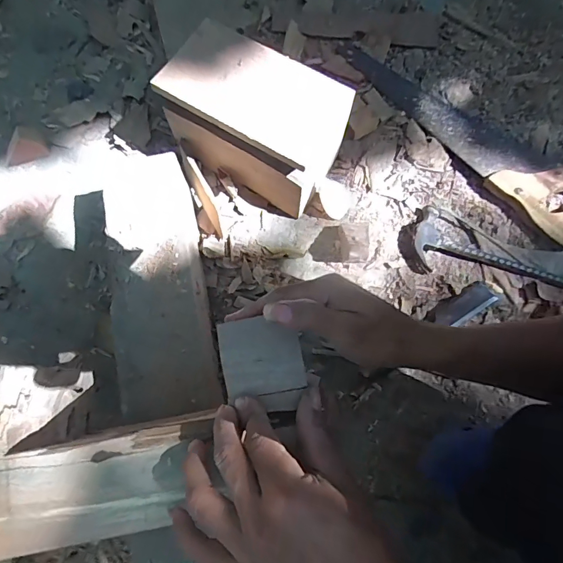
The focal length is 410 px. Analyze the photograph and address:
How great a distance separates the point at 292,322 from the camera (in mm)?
294

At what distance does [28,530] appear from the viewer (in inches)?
11.10

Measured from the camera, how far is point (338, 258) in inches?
26.09

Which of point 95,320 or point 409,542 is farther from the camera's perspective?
point 95,320

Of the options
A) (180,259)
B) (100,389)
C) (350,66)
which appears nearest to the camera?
(180,259)

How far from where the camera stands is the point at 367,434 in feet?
1.929

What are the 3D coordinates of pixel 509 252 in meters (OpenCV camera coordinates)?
(0.340, -0.044, 0.642)

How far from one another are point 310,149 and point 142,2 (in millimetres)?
467

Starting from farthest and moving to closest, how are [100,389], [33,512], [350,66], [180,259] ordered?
[350,66], [100,389], [180,259], [33,512]

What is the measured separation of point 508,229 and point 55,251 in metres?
0.719

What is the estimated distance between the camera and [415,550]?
55.9 centimetres

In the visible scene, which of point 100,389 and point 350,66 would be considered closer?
point 100,389

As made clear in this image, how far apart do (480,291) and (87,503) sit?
574 millimetres

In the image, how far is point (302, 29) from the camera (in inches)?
29.54

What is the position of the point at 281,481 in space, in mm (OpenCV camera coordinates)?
(0, 111, 229)

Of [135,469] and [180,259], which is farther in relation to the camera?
[180,259]

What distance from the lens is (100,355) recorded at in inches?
24.80

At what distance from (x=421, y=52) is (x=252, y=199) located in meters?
0.400

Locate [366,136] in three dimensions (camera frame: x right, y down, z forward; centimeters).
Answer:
(14.4, -24.9, 72.3)

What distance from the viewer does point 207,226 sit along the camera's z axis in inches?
25.95

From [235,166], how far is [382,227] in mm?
255

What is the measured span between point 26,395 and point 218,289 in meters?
0.325

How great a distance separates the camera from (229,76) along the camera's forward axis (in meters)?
0.548
